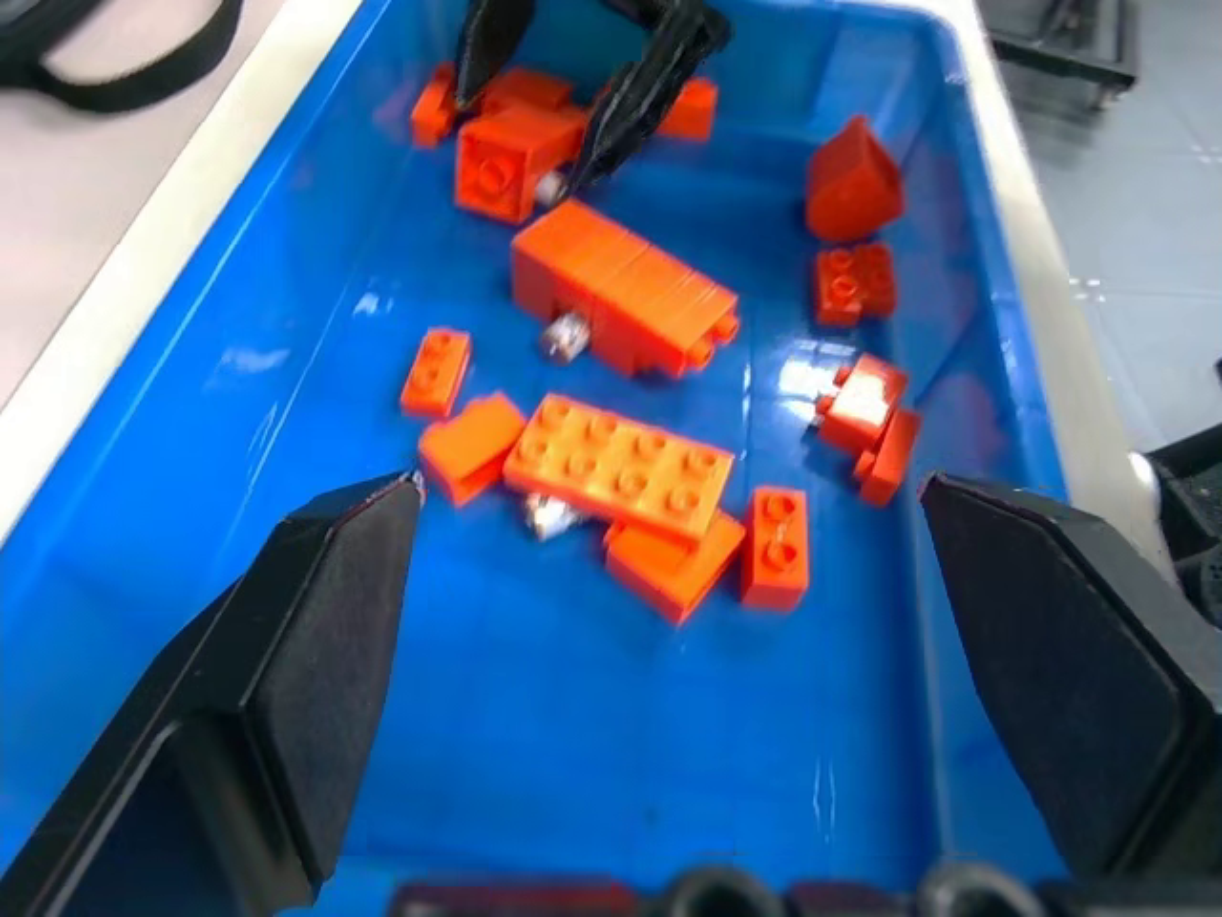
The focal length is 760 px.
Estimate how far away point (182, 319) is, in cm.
18.2
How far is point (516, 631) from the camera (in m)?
0.202
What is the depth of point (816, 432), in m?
0.245
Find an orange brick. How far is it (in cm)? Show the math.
Location: (464, 449)
Edge pixels: (432, 475), (522, 415)
Apparent size = √((522 - 432)² + (475 - 415)²) = 108 px
Actual size ≈ 3.2 cm
Distance from the camera = focal length × actual size / apparent size = 760 × 3.2 / 108 = 22.5 cm
